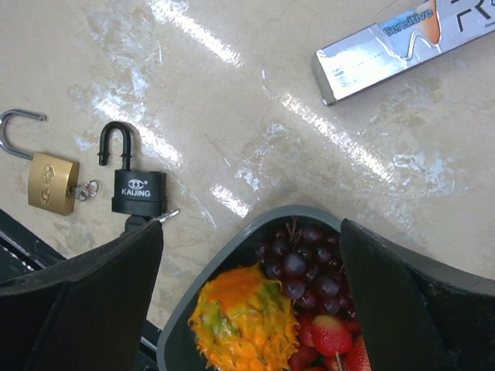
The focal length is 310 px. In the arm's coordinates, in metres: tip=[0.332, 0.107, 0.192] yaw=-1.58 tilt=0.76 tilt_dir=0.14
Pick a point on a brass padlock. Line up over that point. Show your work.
Brass padlock: pixel (54, 189)
Where the gripper would land: (275, 184)
Offset right in the picture ≈ -0.256 m
Offset up in the picture ≈ -0.008 m
Picture right, in the arm's axes = (cos(yaw), sin(yaw)) = (cos(-1.58), sin(-1.58)) = (-0.009, -1.000)
Picture up, in the arm's axes = (-sin(yaw), cos(yaw)) = (1.000, -0.009)
Move = offset right × picture right + offset up × picture up = -0.256 × (-0.009, -1.000) + (-0.008) × (1.000, -0.009) = (-0.006, 0.256) m
Target = tip + move = (0.332, 0.107) + (-0.006, 0.256) = (0.326, 0.363) m
Distance to move = √((-0.006)² + 0.256²) = 0.256 m
Lined up before the move (within 0.02 m)? 0.256 ≥ 0.02, so no
